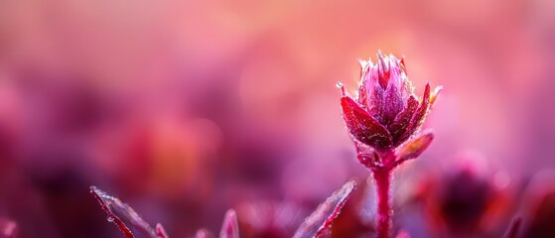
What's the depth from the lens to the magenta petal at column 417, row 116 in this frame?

Approximately 20.7 cm.

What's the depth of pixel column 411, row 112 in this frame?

Approximately 20.9 cm.

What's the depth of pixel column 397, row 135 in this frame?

Approximately 20.6 cm.

